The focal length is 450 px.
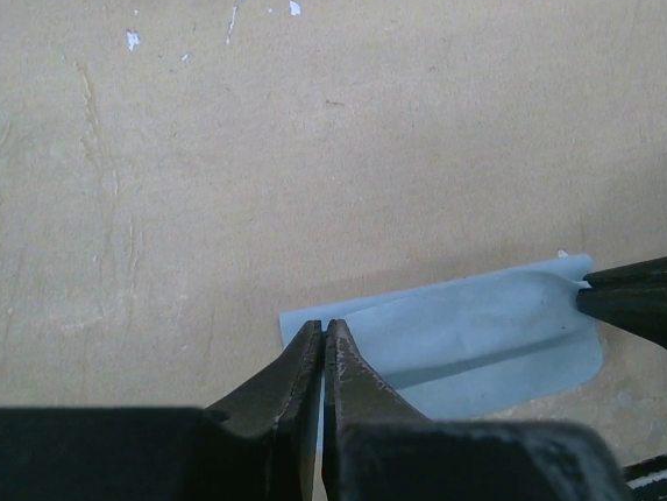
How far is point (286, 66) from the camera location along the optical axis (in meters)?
0.200

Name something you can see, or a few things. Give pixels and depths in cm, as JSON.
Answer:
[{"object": "light blue cloth", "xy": [473, 338], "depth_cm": 19.4}]

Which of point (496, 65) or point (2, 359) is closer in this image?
point (2, 359)

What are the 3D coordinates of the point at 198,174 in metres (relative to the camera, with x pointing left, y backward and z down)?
(0.056, -0.192, -0.032)

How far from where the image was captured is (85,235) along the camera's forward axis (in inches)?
7.27

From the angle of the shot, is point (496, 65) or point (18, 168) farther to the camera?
point (496, 65)

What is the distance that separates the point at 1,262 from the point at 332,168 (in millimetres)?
137

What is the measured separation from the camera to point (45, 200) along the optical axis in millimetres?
185

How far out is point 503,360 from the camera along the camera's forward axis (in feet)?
0.649

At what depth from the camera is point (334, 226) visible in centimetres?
19.4

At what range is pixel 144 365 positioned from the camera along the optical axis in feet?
0.594

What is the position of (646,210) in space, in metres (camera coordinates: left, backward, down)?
(-0.150, -0.209, -0.019)

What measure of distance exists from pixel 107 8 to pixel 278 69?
0.251ft

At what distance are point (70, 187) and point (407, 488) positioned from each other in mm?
196

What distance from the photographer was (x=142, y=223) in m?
0.187

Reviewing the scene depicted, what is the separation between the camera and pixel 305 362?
0.350ft

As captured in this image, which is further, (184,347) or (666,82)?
(666,82)

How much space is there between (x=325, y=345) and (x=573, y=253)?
0.137 meters
